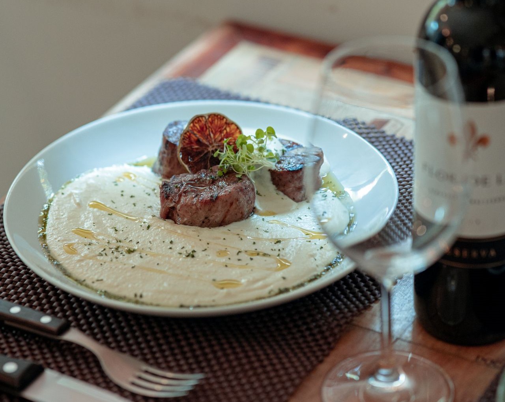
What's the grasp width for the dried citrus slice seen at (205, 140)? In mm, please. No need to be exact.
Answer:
46 mm
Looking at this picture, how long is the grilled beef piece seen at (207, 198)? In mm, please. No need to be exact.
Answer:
63 mm
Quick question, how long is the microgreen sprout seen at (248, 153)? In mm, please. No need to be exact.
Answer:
43 mm
